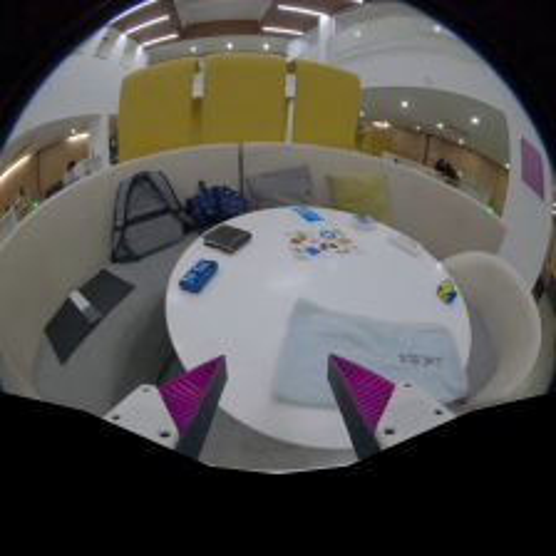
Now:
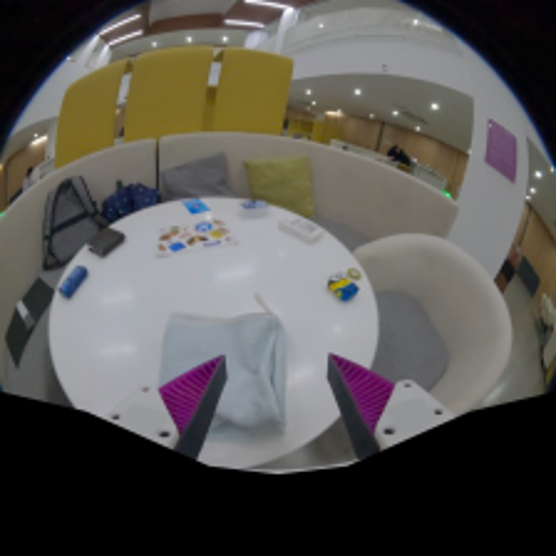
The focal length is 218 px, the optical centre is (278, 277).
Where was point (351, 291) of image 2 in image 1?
[453, 296]
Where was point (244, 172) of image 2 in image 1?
[326, 184]
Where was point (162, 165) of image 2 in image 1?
[247, 170]
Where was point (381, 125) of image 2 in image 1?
[426, 137]
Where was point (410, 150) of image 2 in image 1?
[456, 163]
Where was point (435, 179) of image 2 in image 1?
[480, 194]
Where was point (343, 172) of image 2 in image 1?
[415, 191]
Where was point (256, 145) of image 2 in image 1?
[337, 159]
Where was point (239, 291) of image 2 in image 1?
[382, 293]
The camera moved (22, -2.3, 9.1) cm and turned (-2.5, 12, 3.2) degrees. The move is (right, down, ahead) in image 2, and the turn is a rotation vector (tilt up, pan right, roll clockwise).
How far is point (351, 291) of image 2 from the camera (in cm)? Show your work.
Match in image 1: (453, 296)
Lens distortion: too large to triangulate
Depth by eye ≈ 44.4 cm
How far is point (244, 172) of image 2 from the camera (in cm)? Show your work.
Match in image 1: (326, 184)
Lens distortion: too large to triangulate
Depth by eye ≈ 127.7 cm
